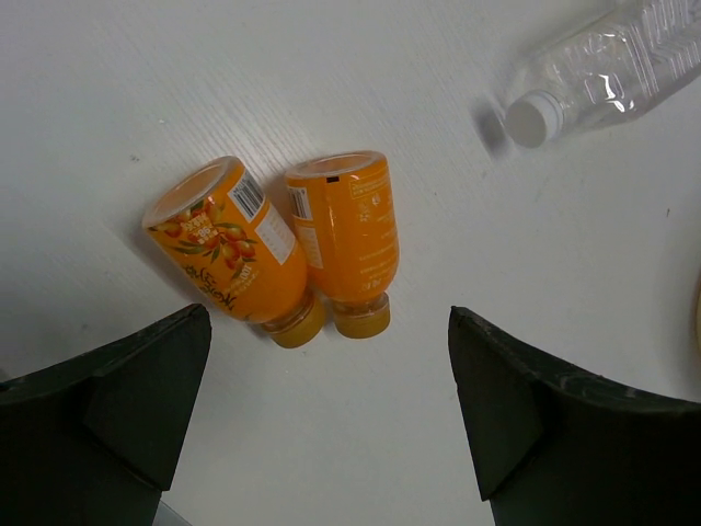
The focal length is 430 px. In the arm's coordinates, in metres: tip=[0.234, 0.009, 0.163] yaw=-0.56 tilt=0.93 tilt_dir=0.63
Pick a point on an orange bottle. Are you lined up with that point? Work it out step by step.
Orange bottle: at (340, 192)
Going straight down, the gripper lands at: (258, 290)
Offset right in the image: about 0.042 m
Offset up in the image: about 0.053 m
Image right, in the arm's axes = (cos(yaw), sin(yaw)) = (cos(-0.56), sin(-0.56)) = (0.847, -0.531)
Image up, in the arm's axes = (-sin(yaw), cos(yaw)) = (0.531, 0.847)
Move = offset right * image right + offset up * image up = 0.042 * (0.847, -0.531) + 0.053 * (0.531, 0.847) = (0.064, 0.023) m
Goal = tip + move = (0.234, 0.009) + (0.064, 0.023) = (0.298, 0.032) m
Length of the move = sqrt(0.064^2 + 0.023^2) = 0.068 m
Lined up (within 0.02 m)? 0.068 >= 0.02, so no
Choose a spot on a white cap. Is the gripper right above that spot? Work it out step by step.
White cap: at (533, 119)
Going straight down, the gripper lands at: (258, 290)
Offset right in the image: about 0.208 m
Offset up in the image: about 0.118 m
Image right, in the arm's axes = (cos(yaw), sin(yaw)) = (cos(-0.56), sin(-0.56)) = (0.847, -0.531)
Image up, in the arm's axes = (-sin(yaw), cos(yaw)) = (0.531, 0.847)
Move = offset right * image right + offset up * image up = 0.208 * (0.847, -0.531) + 0.118 * (0.531, 0.847) = (0.239, -0.011) m
Goal = tip + move = (0.234, 0.009) + (0.239, -0.011) = (0.473, -0.002) m
Length of the move = sqrt(0.239^2 + (-0.011)^2) = 0.239 m
Lined up (within 0.02 m)? 0.239 >= 0.02, so no
